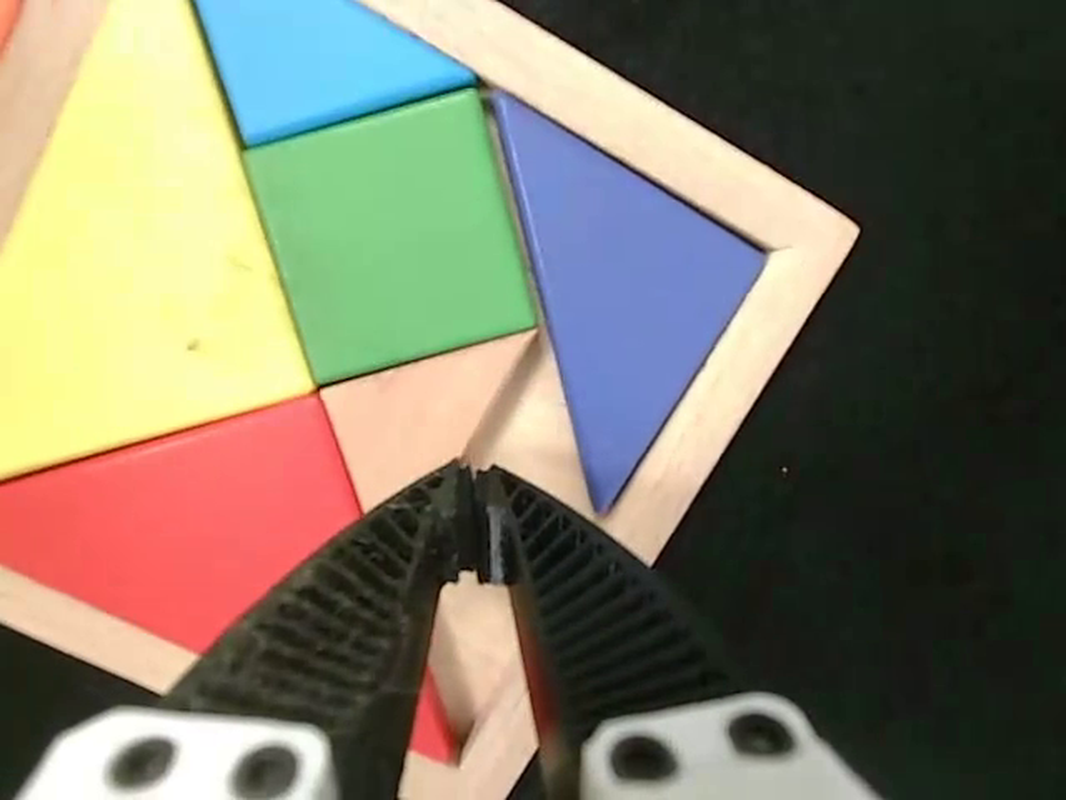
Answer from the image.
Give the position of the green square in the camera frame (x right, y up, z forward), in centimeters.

(-2.1, 2.6, 11.4)

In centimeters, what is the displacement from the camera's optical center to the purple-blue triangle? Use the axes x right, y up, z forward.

(1.9, 1.7, 11.8)

